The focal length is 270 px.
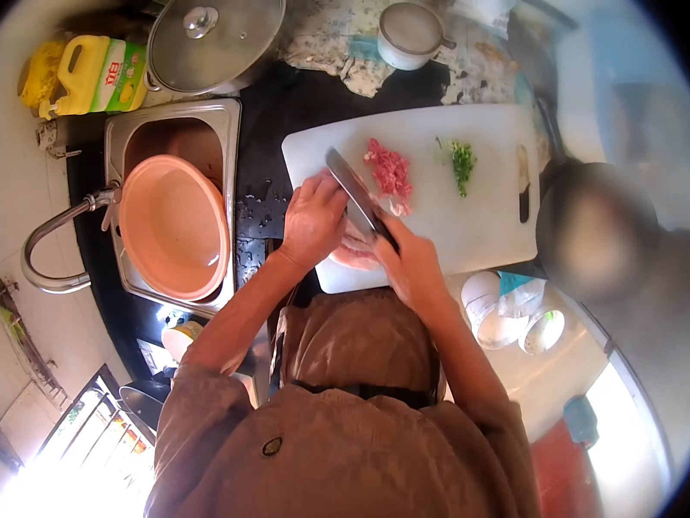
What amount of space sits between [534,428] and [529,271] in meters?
2.401

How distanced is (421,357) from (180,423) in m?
0.351

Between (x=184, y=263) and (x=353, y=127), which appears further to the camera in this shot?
(x=184, y=263)

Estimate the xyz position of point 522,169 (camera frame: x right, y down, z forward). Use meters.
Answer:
(0.320, -0.161, 0.377)

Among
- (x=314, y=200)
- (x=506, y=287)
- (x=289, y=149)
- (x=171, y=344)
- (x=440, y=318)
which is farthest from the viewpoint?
(x=506, y=287)

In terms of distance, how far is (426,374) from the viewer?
1.233ft

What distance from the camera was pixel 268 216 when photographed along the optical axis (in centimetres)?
45.5

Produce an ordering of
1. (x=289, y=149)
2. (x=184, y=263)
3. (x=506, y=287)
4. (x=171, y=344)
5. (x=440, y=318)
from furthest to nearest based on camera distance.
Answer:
(x=506, y=287) > (x=184, y=263) > (x=171, y=344) > (x=289, y=149) > (x=440, y=318)

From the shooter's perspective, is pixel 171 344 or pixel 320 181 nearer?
pixel 320 181

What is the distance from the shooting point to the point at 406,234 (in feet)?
1.059

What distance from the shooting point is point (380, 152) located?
1.236ft

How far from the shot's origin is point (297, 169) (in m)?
0.404

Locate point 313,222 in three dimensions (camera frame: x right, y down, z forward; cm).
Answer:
(-4.2, -5.0, 35.4)

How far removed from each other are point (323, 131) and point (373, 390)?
0.398 meters

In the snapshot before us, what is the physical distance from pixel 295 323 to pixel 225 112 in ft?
1.363

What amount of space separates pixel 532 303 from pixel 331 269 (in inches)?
33.24

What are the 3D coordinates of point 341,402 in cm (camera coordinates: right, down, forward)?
(-0.2, 15.6, 25.9)

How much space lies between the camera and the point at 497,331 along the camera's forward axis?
1.222 meters

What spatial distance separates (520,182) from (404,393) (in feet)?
1.337

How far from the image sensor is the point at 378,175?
1.284 feet

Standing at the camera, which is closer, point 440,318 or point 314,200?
point 440,318

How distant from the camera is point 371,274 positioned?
47.2 centimetres

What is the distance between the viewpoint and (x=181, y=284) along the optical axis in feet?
2.268
